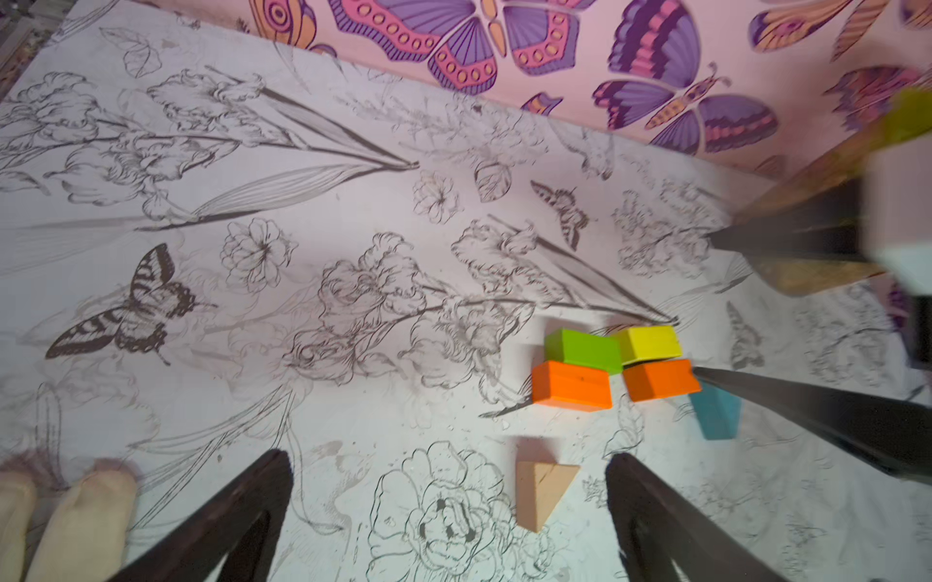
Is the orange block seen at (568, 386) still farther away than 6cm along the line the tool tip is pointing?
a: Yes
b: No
a: Yes
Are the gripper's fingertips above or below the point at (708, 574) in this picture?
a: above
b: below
a: above
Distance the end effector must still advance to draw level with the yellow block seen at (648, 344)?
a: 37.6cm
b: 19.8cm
b: 19.8cm
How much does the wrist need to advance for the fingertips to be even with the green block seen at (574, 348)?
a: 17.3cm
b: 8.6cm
a: 17.3cm
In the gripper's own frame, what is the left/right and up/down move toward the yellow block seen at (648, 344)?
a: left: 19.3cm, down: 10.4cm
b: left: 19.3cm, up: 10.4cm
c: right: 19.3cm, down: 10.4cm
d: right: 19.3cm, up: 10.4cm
c: right: 19.3cm, down: 10.4cm
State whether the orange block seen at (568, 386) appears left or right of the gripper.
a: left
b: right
b: right
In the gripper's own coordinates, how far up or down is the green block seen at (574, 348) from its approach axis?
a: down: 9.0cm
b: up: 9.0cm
a: down: 9.0cm
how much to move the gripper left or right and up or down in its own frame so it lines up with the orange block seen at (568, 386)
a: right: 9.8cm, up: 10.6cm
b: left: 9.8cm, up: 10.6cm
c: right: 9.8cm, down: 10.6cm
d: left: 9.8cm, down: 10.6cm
c: right: 9.8cm, down: 10.6cm
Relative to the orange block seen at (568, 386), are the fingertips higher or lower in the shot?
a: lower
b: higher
a: lower
